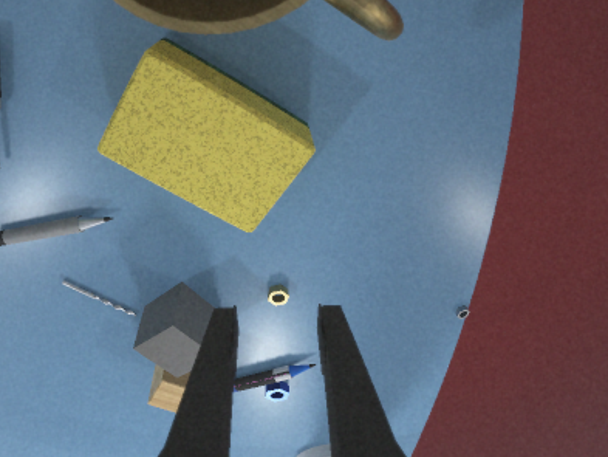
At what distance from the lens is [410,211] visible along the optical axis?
0.258 meters

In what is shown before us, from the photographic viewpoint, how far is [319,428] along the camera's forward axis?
0.410 metres

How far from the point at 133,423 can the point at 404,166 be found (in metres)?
0.375

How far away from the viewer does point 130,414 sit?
1.237 ft

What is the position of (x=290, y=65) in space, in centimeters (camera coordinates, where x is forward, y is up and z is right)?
(19.9, 8.2, -0.6)

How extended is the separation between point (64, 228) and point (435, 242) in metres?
0.243

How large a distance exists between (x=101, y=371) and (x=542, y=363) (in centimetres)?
210.5

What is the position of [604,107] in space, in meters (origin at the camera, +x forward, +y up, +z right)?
(1.044, 0.356, 0.957)

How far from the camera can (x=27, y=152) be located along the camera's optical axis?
0.209 meters

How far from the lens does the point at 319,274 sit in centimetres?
28.1

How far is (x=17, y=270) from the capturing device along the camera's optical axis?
259 mm

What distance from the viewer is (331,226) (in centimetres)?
25.9

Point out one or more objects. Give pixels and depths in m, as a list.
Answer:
- sponge [206,137]: 0.182 m
- nut [277,290]: 0.278 m
- pen [47,230]: 0.230 m
- marker [269,377]: 0.330 m
- block [174,329]: 0.244 m

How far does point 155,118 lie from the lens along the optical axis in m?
0.174
